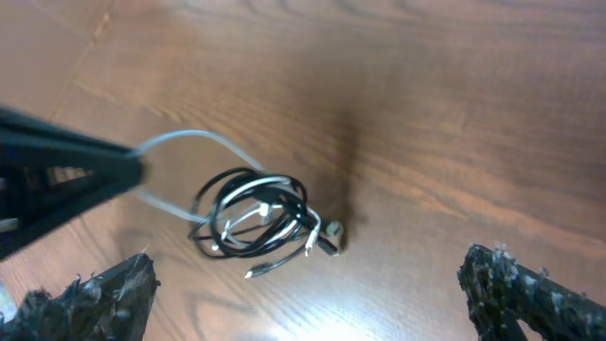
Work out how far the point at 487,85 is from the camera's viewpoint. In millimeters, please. 309 millimeters
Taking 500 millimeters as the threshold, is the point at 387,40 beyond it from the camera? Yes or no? No
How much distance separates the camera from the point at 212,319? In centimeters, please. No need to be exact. 37 centimeters
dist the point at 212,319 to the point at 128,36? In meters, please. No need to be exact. 0.69 meters
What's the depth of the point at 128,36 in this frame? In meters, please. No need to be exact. 0.73 meters
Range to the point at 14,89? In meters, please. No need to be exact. 0.73 meters
